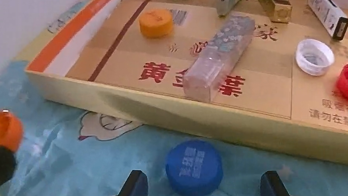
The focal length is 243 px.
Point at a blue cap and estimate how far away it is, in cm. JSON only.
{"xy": [194, 168], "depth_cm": 11.9}
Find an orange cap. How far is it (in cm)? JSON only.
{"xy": [1, 131], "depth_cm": 10.0}
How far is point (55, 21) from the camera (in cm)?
24.1
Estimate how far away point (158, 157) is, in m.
0.134
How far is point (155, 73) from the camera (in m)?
0.175
